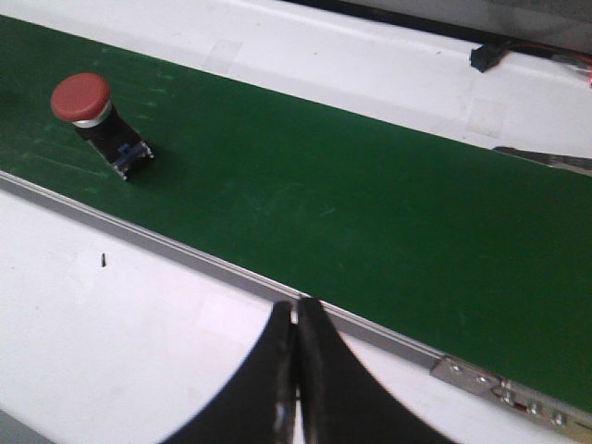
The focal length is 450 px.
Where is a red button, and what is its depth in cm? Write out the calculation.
Pixel: (79, 99)
Opposite edges: (52, 96), (109, 96)
Size in pixels = 109 - 52 = 57 px
True size ≈ 3.7 cm
Depth = focal length · true size / size in pixels = 450 · 3.7 / 57 = 29.2 cm
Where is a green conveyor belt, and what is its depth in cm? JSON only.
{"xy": [453, 242], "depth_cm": 30.1}
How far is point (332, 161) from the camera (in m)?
0.338
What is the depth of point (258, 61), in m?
0.484
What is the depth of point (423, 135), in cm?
33.8
